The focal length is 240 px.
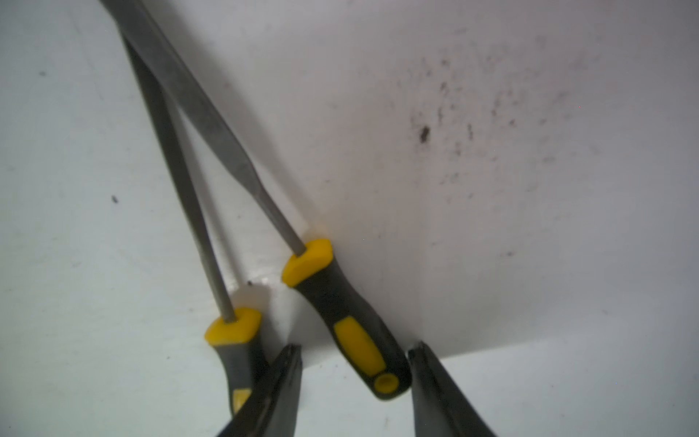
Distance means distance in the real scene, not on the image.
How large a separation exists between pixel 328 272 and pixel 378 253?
0.017m

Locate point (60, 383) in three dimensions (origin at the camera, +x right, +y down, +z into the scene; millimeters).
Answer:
(-114, 61, 96)

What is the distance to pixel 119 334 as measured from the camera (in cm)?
8.8

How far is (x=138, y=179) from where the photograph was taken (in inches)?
2.71

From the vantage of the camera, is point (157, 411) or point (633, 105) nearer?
point (633, 105)

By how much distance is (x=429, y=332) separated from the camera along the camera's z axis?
0.090 meters

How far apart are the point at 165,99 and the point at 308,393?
10.7 cm

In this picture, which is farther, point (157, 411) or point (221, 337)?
point (157, 411)

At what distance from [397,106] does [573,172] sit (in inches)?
2.13

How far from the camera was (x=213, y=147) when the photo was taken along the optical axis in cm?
6.4

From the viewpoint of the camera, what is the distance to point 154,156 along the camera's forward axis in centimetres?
6.7

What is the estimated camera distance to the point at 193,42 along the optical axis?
5.7 centimetres

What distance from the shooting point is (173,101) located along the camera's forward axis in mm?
61

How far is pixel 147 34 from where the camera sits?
55 mm

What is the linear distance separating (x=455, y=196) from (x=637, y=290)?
2.92 inches

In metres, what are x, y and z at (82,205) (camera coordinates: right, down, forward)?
(-0.078, -0.003, 0.071)
